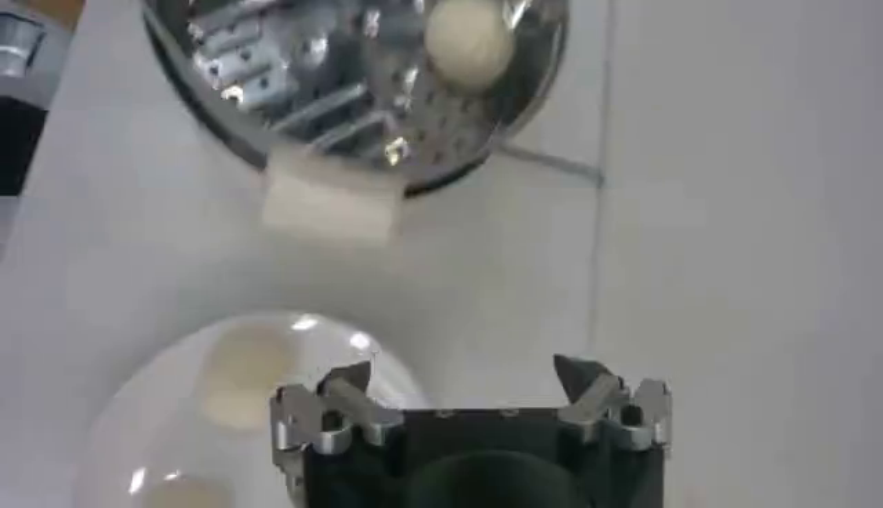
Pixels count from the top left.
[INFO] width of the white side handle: 5.4 cm.
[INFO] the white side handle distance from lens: 28.0 cm.
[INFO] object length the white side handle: 8.3 cm.
